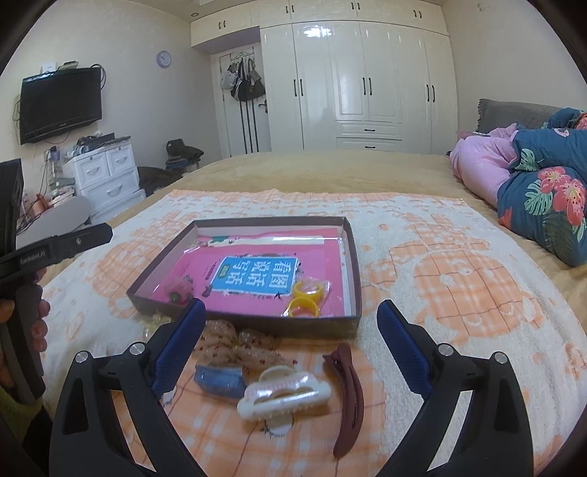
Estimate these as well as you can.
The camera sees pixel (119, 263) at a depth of 37 cm.
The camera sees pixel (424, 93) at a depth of 187 cm.
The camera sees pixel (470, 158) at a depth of 58 cm.
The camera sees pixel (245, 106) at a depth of 284 cm.
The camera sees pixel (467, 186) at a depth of 65 cm.
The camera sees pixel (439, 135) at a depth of 206 cm.
